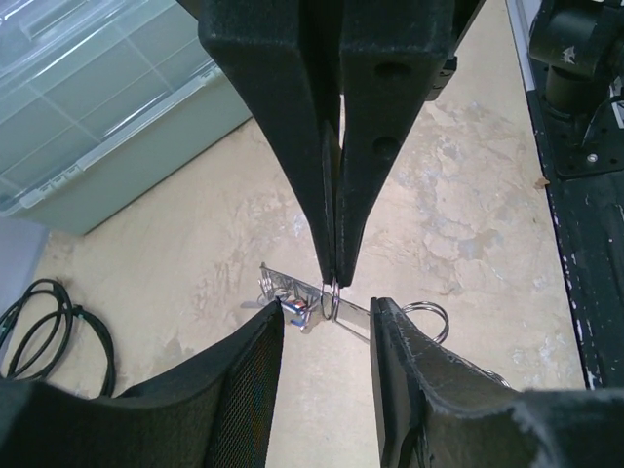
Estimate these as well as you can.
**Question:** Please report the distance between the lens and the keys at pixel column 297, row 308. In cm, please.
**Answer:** The keys at pixel column 297, row 308 has a depth from the camera of 45.9 centimetres.

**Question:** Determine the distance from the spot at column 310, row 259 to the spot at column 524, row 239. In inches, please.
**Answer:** As the crow flies, the spot at column 310, row 259 to the spot at column 524, row 239 is 9.3 inches.

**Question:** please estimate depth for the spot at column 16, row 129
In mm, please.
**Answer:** Along the camera's viewing axis, the spot at column 16, row 129 is 496 millimetres out.

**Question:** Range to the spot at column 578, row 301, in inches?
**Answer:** The z-distance from the camera to the spot at column 578, row 301 is 14.5 inches.

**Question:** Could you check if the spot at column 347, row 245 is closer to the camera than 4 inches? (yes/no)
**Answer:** No

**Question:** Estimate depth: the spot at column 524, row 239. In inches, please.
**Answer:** The spot at column 524, row 239 sits 16.3 inches from the camera.

